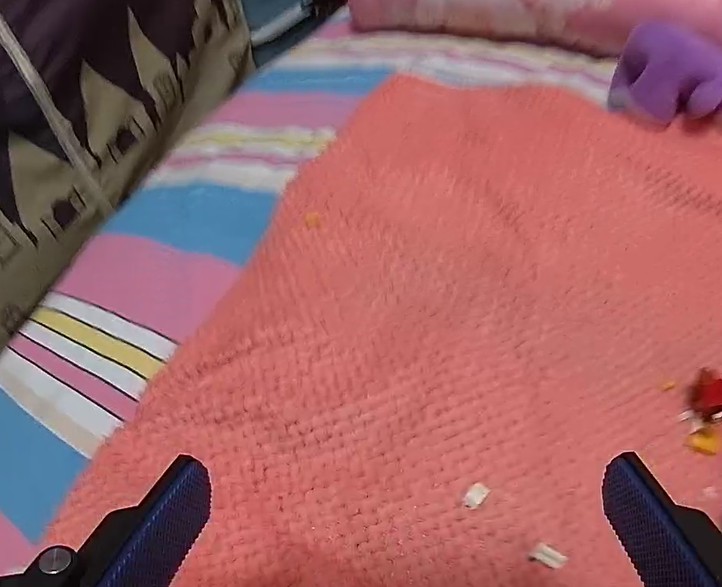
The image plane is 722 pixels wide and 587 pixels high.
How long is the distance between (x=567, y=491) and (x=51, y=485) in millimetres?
301

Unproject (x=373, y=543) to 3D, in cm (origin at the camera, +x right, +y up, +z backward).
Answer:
(0.4, -11.6, -20.6)

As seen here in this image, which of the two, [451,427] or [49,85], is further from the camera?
[49,85]

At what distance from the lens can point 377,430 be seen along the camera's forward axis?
0.787 feet

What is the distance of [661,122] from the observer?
34.8cm

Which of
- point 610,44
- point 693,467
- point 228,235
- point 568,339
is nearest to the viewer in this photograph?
point 693,467

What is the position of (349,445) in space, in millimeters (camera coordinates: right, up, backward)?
(-7, -76, -237)

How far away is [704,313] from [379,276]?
21.1 centimetres

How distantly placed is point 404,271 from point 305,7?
1264 mm

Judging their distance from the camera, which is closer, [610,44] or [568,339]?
[568,339]

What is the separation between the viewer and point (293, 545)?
0.209m

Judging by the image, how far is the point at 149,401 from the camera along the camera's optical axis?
26.1 centimetres

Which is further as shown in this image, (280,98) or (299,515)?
(280,98)

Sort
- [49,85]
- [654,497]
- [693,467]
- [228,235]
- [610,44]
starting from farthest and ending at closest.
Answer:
[49,85] > [610,44] > [228,235] > [693,467] > [654,497]

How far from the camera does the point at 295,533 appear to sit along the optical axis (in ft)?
0.698

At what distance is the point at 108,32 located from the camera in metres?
0.742

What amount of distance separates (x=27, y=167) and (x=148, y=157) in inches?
11.75

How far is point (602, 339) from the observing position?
10.29 inches

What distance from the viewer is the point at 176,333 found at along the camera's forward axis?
0.989 ft

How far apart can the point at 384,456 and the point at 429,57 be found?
1.460 feet

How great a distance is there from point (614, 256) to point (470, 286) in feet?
0.340

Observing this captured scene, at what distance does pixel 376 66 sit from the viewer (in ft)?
1.670

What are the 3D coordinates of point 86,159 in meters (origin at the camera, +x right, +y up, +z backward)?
(-0.522, 0.256, -0.792)
